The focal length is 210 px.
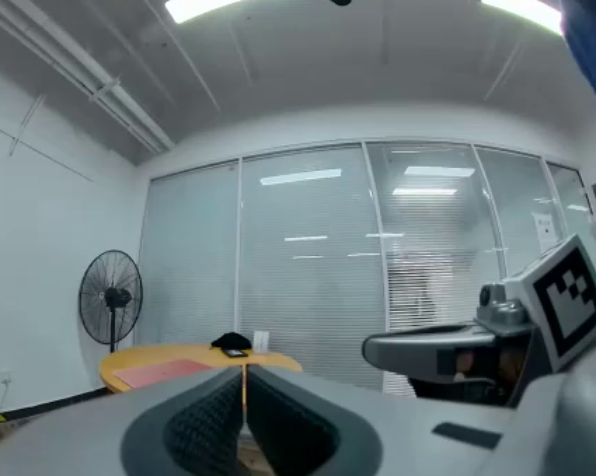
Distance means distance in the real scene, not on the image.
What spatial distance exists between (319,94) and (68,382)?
3.412m

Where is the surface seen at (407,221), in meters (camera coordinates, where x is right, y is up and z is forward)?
(0.798, 0.127, 1.557)

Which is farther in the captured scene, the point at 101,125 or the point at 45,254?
the point at 101,125

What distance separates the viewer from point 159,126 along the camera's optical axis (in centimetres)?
166.1

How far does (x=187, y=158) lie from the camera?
1.872 m

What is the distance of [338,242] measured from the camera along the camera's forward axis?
5.082 ft

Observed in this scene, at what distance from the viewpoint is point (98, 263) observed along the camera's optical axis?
3.619 ft

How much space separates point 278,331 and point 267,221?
32.23 inches

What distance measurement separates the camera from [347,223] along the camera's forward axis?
158.9cm

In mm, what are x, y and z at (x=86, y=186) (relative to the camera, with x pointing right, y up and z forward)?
(-1771, 527, 1247)

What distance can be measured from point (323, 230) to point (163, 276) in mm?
1374

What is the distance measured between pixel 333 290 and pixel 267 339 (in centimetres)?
56.9

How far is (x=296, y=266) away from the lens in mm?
1515

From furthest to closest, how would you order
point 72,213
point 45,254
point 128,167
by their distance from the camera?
point 128,167, point 72,213, point 45,254

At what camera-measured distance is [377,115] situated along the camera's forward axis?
1.866 meters

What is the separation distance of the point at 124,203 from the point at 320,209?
191.2 cm

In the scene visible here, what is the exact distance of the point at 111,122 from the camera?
153.5cm

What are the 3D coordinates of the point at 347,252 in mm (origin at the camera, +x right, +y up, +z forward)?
(345, -99, 1524)

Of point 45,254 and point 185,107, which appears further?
point 185,107

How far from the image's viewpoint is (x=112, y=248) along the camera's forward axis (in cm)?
149.3

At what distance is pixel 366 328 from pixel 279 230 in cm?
92.1

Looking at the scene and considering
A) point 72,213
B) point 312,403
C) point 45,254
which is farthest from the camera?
point 72,213
